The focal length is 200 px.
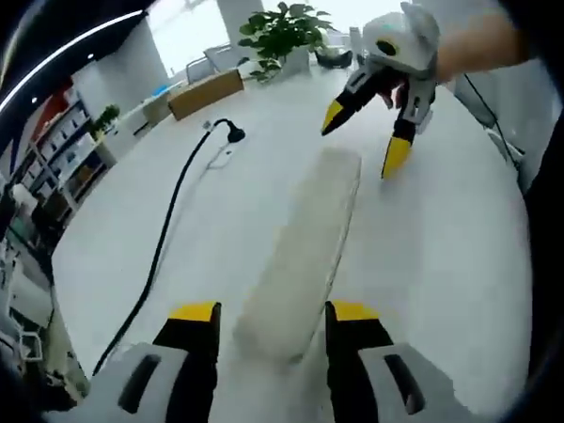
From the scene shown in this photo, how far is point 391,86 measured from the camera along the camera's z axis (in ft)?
0.64

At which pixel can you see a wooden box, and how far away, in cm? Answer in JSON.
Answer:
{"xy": [205, 91], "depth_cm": 60.4}

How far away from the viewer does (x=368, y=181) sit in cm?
23.6

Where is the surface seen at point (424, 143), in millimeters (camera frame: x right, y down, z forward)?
(247, -118, 263)

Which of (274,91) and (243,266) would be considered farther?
(274,91)

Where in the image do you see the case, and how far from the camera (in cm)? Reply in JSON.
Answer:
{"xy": [302, 255], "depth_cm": 17.8}

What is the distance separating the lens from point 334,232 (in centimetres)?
18.3

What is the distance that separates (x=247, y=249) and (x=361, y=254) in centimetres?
11.9

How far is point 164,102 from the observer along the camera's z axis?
7.462 ft

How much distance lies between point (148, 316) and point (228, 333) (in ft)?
0.37

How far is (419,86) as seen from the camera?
0.14 m

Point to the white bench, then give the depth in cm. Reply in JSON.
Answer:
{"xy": [429, 267], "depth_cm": 15.0}

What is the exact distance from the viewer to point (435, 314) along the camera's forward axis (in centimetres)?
12.0

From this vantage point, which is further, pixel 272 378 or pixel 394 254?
pixel 394 254

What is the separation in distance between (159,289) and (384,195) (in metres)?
0.30

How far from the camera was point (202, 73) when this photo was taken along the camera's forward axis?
6.546 feet

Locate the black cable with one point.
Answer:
[166, 224]

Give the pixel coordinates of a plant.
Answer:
(283, 27)

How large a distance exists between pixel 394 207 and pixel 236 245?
187 mm

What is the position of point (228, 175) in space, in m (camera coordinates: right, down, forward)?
(-0.085, -0.058, 0.306)

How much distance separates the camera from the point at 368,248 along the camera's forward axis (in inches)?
7.14

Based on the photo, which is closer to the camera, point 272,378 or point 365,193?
point 272,378
